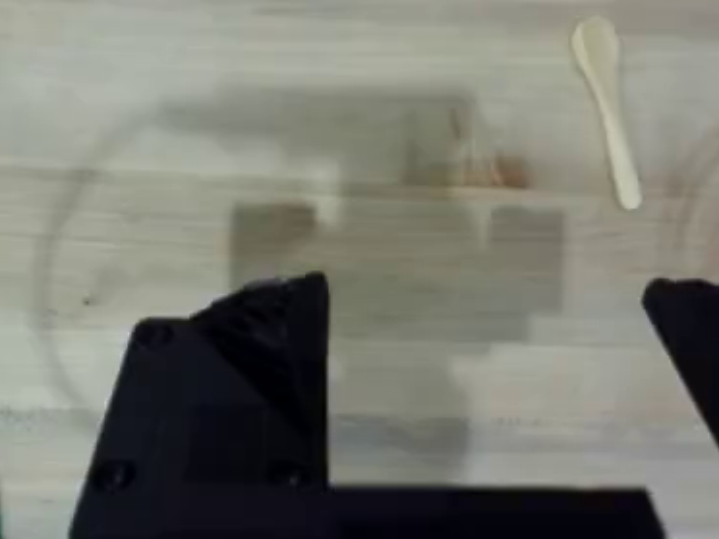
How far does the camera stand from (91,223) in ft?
1.277

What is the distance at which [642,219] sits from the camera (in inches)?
16.42

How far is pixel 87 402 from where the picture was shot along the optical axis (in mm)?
402

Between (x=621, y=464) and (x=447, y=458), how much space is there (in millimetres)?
106

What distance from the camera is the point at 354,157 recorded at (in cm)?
39.8

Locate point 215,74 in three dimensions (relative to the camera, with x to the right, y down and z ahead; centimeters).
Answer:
(-8.0, -10.9, 38.5)

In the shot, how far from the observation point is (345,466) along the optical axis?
42.1 centimetres

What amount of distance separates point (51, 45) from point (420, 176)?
0.712ft

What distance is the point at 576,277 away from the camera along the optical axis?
41.8 centimetres

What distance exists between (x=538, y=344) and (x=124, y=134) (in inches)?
10.51

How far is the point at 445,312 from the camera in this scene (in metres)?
0.414

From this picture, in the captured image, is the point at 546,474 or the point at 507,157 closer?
the point at 507,157

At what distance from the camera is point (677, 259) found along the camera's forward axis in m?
0.422

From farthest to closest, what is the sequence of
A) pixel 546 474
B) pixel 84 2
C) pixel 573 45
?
pixel 546 474 → pixel 573 45 → pixel 84 2

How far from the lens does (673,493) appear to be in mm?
442

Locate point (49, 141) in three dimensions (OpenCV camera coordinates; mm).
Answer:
(-172, -71, 382)

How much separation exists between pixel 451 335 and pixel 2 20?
1.005 feet

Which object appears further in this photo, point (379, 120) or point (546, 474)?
point (546, 474)

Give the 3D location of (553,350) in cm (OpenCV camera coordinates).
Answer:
(11.4, 4.8, 42.3)

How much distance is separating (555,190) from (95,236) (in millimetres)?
264

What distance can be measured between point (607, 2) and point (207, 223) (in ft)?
0.848

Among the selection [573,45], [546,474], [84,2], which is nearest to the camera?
[84,2]

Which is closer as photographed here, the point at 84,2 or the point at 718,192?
the point at 84,2
